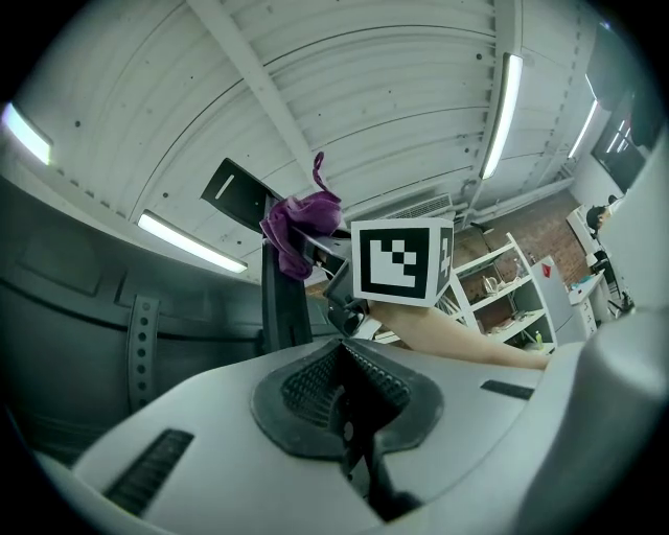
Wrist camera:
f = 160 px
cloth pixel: (301, 225)
